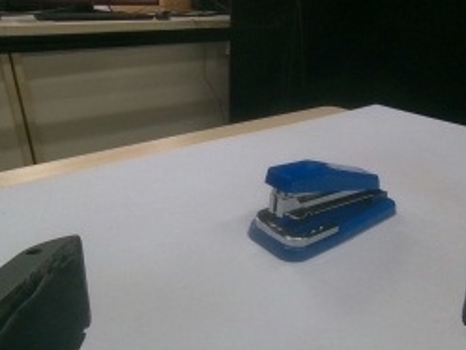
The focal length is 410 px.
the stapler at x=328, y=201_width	6.8 centimeters
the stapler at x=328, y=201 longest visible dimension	11.4 centimeters
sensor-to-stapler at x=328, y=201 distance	32.3 centimeters
